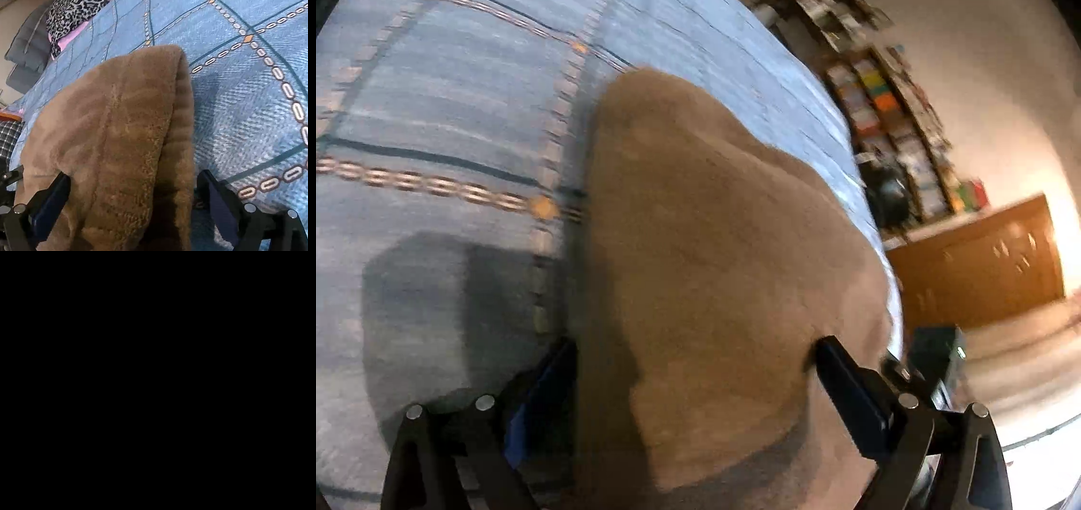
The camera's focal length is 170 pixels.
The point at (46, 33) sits 1386 mm from the camera.
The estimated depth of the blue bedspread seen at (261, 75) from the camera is 107 mm.
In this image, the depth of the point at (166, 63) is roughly 107 mm.
